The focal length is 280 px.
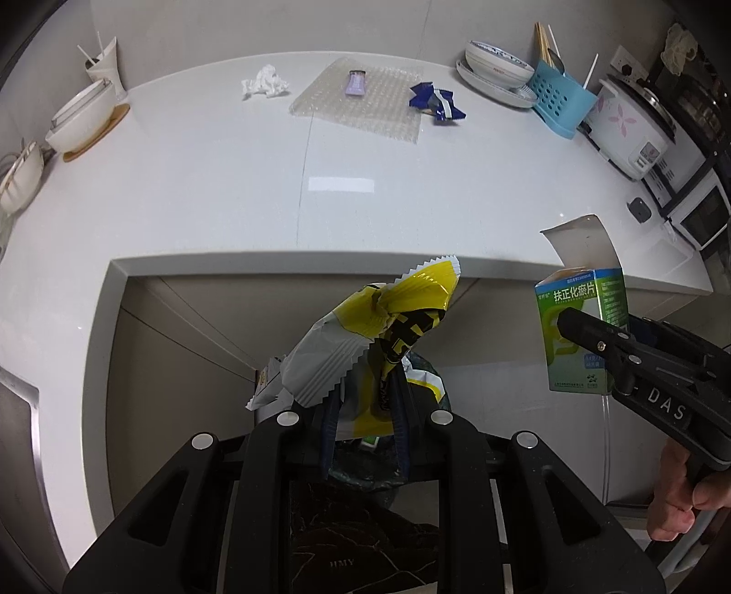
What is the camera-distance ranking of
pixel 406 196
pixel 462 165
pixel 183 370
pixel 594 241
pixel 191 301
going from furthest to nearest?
pixel 183 370
pixel 191 301
pixel 462 165
pixel 406 196
pixel 594 241

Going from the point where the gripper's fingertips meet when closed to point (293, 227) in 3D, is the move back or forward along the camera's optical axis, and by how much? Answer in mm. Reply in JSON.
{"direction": "forward", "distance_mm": 101}

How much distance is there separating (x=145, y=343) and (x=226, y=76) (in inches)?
19.46

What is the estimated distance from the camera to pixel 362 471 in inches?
17.81

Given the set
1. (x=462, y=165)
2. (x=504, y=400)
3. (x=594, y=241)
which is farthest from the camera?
(x=504, y=400)

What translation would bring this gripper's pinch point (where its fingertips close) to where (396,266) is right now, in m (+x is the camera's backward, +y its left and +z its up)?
(-0.121, -0.031, 0.065)

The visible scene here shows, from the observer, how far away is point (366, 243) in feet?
0.764

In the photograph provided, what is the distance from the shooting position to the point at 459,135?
325 millimetres

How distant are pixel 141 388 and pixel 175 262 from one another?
0.657 feet

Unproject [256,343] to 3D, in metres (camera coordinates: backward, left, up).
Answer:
(-0.552, 0.222, -0.089)

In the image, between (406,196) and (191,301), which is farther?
(191,301)

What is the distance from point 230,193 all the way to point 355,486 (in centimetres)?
48.7

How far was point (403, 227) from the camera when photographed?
0.244m

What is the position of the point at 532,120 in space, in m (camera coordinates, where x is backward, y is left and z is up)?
(-0.412, -0.351, 0.372)

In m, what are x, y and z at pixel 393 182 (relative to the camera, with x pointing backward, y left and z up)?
(-0.266, -0.031, 0.119)

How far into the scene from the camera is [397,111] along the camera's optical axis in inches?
12.98

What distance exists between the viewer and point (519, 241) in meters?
0.257

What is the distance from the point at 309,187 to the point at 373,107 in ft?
0.621

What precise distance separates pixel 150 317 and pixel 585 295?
1.528 ft

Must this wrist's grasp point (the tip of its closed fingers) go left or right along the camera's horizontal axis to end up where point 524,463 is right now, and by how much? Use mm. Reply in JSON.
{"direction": "right", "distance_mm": 41}

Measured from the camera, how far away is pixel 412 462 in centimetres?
6.3

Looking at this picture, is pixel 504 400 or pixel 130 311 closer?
pixel 130 311

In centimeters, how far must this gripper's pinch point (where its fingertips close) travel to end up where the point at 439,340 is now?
48.0

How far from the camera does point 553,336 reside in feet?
0.487

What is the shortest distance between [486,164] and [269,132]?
274 mm

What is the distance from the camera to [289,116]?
30.3 centimetres

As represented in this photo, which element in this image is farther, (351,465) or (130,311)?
(351,465)
